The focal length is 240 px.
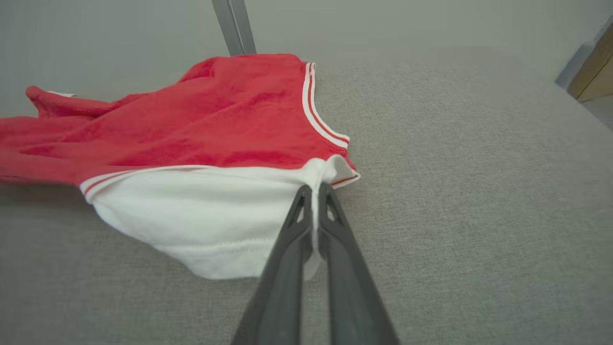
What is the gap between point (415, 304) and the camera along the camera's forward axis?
162 mm

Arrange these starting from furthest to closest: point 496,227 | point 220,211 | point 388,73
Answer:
point 388,73, point 496,227, point 220,211

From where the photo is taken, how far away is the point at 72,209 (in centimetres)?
22.1

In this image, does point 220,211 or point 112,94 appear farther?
point 112,94

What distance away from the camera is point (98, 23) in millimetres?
579

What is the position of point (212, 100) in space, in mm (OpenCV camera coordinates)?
(-105, -79, 265)

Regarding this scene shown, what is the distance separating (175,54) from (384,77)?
0.609m

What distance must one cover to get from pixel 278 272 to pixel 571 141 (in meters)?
0.345

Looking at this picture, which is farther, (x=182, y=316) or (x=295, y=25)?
(x=295, y=25)

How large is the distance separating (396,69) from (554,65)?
0.749m

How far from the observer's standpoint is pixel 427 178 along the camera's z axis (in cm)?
21.5

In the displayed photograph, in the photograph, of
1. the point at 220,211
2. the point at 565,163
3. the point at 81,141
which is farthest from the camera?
the point at 81,141

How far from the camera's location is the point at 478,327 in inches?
6.00

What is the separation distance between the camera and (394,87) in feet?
1.002

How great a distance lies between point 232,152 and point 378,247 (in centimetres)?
15.0

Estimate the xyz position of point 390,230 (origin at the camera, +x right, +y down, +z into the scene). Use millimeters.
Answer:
(68, 48, 190)

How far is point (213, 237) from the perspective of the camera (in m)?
0.123

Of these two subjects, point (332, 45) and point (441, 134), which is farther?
point (332, 45)

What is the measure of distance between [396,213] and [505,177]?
0.113 meters

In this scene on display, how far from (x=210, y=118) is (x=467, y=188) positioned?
0.256m

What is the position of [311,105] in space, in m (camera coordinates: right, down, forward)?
(0.006, -0.078, 0.282)

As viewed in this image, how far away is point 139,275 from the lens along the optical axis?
182mm

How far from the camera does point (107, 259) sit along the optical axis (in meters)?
0.191
